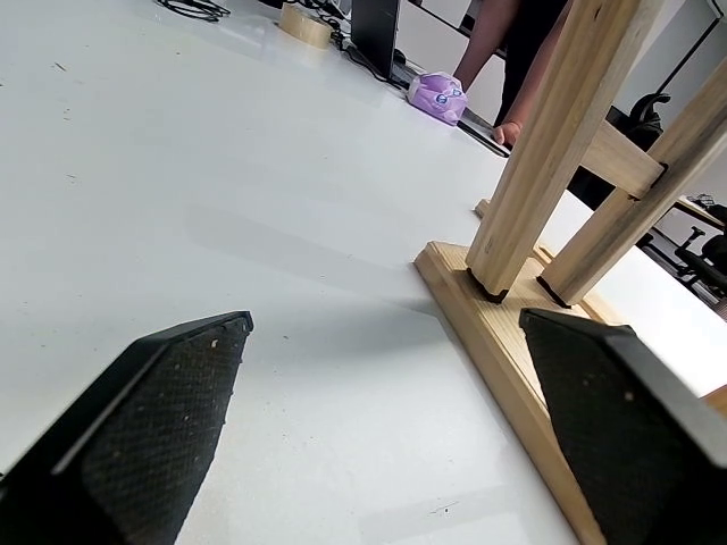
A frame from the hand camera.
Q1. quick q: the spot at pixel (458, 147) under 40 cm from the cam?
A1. No

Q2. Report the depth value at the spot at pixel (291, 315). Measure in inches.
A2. Looks like 7.4 in.

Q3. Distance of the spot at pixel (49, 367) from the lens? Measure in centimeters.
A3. 12.3 cm, roughly.

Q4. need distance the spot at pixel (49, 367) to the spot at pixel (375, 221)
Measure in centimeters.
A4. Around 23.7 cm.

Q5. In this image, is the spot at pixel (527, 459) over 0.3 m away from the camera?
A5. No

